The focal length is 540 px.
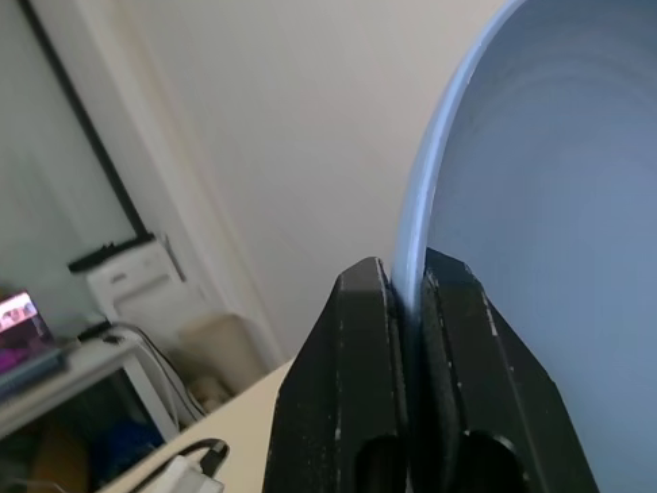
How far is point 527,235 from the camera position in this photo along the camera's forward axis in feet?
0.438

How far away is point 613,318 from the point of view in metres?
0.153

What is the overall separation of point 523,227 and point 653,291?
65 millimetres

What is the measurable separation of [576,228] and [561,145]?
0.078 feet

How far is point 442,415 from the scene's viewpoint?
0.215 feet

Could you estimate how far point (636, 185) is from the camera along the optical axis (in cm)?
16.2

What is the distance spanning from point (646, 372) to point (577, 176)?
0.066 m

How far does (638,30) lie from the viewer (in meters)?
0.148

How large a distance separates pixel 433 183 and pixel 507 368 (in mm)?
33

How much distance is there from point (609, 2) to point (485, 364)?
0.117 m

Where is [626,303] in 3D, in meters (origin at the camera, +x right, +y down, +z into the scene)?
(0.090, 0.017, 0.157)

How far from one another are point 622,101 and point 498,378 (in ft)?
0.420

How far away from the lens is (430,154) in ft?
0.286

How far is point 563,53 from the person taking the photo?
0.136 meters

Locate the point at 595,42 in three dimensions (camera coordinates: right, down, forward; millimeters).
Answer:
(73, -56, 142)

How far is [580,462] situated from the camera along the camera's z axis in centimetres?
6.0

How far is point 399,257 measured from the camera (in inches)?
3.27

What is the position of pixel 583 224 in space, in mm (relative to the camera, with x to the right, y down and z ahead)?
(72, -6, 148)
